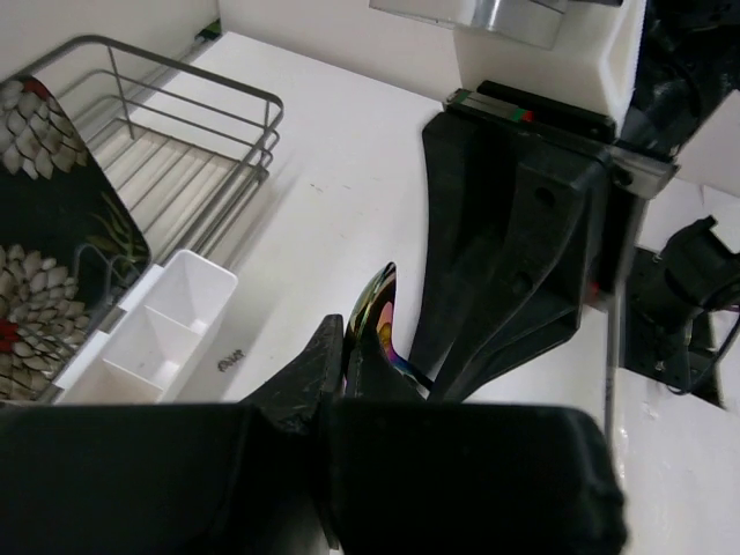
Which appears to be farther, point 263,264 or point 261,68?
point 261,68

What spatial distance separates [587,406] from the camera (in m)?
0.486

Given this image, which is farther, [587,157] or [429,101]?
[429,101]

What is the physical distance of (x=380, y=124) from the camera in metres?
0.711

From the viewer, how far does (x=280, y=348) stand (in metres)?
0.470

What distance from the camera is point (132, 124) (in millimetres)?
574

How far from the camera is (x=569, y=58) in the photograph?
126mm

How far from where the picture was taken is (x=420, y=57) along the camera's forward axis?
2.415ft

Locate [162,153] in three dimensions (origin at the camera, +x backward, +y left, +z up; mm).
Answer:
(-569, 262, 162)

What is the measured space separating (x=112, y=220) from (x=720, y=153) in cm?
82.4

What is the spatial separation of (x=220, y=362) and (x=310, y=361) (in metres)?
0.377

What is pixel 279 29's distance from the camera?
789 mm

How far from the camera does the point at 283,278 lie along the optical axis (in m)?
0.520

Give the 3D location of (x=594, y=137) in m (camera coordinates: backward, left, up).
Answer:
(-0.137, -0.068, 0.044)

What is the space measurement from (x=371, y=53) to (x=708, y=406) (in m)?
0.695

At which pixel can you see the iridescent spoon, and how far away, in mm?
(378,318), 146 mm

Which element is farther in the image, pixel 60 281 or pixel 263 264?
pixel 263 264
